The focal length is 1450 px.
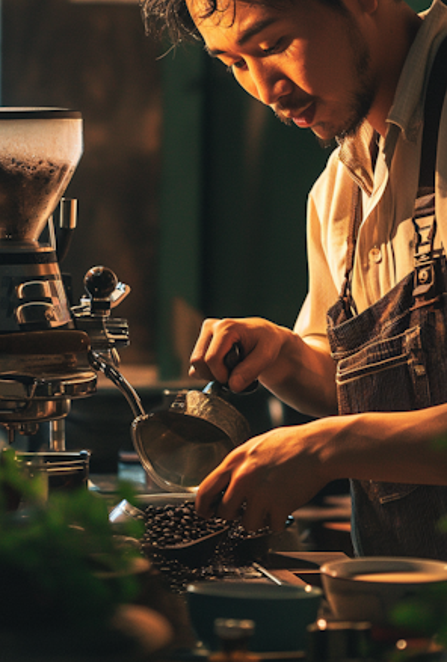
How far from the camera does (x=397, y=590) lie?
1.31 metres

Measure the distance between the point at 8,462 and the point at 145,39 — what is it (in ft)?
8.97

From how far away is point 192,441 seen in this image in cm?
188

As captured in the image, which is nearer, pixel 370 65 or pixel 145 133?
pixel 370 65

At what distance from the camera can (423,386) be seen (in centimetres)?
206

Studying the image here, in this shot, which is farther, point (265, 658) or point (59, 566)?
point (265, 658)

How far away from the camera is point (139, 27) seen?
3.73 meters

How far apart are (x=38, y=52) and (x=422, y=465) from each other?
223 centimetres

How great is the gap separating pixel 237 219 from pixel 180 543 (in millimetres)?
2148

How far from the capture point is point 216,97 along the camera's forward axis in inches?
147

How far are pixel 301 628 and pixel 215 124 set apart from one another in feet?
8.52

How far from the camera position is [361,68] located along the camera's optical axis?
6.95ft

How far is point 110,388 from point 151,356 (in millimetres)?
314

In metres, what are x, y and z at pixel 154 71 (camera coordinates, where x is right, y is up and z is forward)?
(-0.18, 0.67, 3.73)

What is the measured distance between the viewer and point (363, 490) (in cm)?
213

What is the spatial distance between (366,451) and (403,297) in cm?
37

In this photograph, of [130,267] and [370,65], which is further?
[130,267]

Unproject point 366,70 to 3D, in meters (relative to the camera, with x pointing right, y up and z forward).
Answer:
(0.21, 0.39, 2.12)

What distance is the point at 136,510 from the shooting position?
1825 millimetres

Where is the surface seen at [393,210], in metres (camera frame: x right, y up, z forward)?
(0.26, 0.18, 2.16)

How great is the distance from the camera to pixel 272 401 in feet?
9.75

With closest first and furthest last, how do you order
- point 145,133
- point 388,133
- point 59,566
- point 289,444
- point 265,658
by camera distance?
point 59,566
point 265,658
point 289,444
point 388,133
point 145,133

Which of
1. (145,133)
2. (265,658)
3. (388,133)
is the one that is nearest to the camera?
(265,658)
